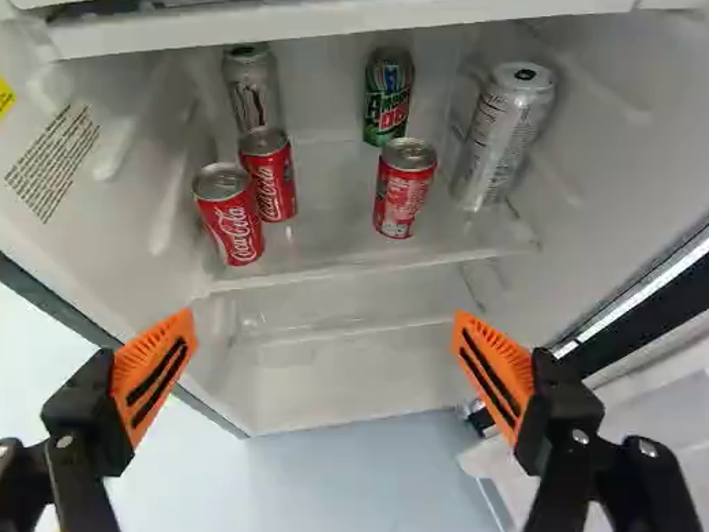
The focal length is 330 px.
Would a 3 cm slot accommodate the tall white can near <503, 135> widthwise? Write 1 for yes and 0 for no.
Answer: 0
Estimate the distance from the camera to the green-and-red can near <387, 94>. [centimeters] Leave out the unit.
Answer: 42.9
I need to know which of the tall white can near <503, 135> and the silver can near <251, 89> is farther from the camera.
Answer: silver can
